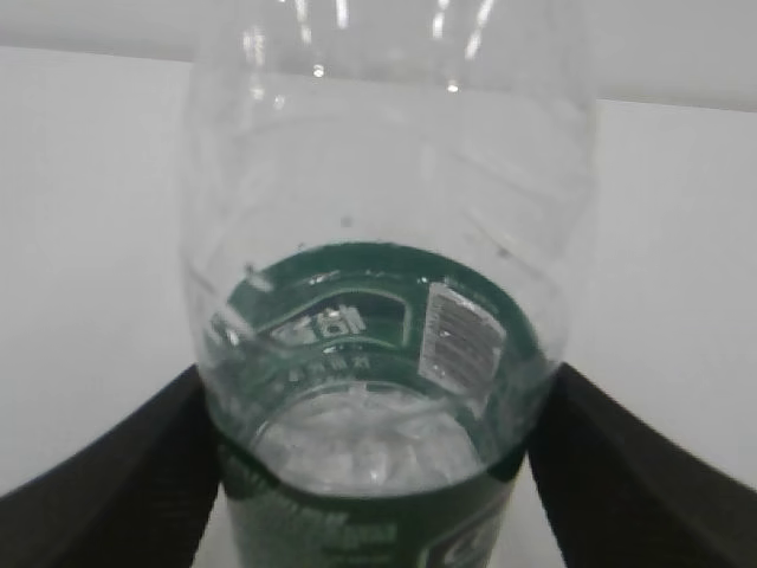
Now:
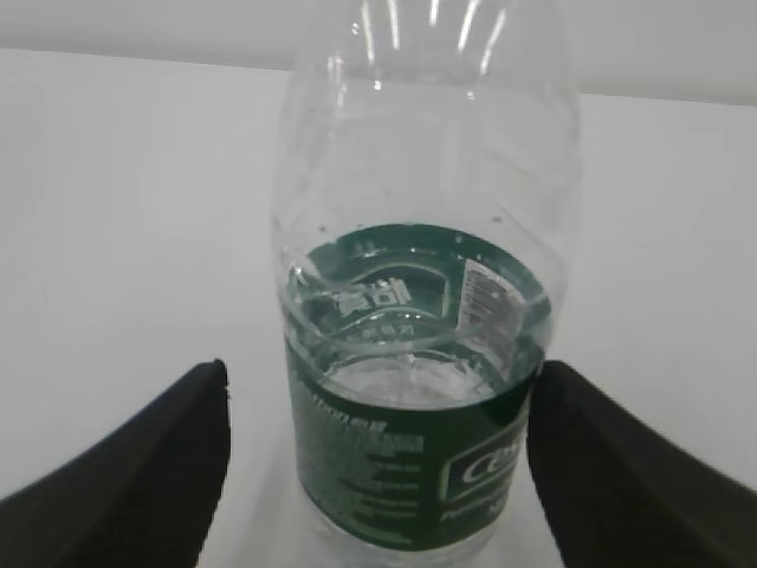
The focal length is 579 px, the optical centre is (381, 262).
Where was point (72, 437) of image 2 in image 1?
out of view
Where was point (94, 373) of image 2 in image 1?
out of view
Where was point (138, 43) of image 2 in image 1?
[51, 29]
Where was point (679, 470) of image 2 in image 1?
on the gripper
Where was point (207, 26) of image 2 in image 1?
[128, 9]
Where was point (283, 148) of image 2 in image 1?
[217, 144]
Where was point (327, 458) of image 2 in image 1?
[273, 545]
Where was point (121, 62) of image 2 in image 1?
[30, 50]
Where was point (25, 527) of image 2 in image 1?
on the gripper
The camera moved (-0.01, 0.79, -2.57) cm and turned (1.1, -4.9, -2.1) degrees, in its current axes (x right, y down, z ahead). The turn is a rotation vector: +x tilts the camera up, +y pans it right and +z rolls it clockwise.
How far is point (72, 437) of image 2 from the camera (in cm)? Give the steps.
Same point in image 1: out of view, so can't triangulate
Estimated depth ≈ 19.4 cm
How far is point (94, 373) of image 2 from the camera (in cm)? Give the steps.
Same point in image 1: out of view, so can't triangulate
Estimated depth ≈ 21.4 cm
